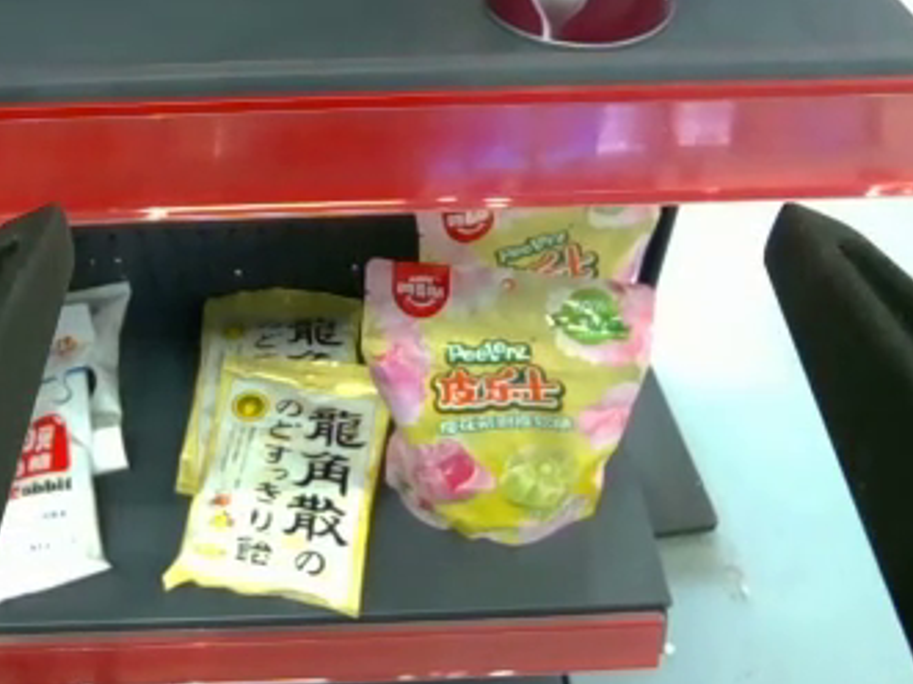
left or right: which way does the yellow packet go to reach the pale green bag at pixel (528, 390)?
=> right
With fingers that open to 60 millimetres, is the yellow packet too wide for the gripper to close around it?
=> yes
